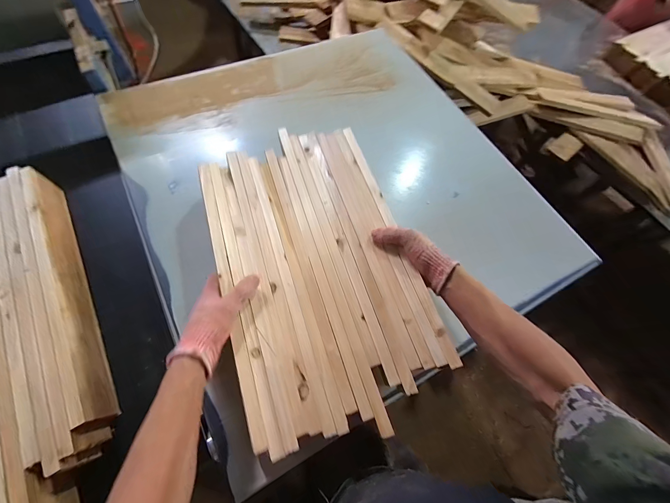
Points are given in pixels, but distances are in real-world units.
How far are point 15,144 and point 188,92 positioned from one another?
1.289 ft

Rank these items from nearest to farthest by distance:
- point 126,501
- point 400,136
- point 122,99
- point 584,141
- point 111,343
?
point 126,501, point 111,343, point 122,99, point 400,136, point 584,141

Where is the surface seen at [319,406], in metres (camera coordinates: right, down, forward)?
(-0.021, 0.219, 0.408)

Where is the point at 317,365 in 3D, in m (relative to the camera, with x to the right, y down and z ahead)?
(-0.027, 0.170, 0.429)

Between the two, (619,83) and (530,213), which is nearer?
(530,213)

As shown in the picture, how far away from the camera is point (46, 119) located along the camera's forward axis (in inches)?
27.18

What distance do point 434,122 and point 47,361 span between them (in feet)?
3.284

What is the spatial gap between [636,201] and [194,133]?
1496 mm

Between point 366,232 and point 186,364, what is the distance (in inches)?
13.06

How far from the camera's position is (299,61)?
81.9cm

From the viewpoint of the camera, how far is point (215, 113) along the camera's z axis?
0.721 meters

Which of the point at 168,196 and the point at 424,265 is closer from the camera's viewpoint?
the point at 424,265

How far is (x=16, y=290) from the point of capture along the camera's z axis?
1.474 ft

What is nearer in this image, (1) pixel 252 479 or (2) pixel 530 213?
(1) pixel 252 479

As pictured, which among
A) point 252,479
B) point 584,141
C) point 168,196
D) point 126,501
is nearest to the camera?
point 126,501

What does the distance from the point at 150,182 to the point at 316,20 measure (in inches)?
39.92

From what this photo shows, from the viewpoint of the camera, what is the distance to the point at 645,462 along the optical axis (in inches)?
9.77

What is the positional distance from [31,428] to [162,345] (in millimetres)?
171

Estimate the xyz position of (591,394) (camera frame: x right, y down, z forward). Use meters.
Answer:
(0.288, 0.160, 0.323)

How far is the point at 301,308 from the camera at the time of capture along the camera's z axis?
46.0 cm

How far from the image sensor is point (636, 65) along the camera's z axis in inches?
51.78

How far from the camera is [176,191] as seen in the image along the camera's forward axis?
615 millimetres

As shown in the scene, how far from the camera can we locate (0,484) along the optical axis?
1.163 ft
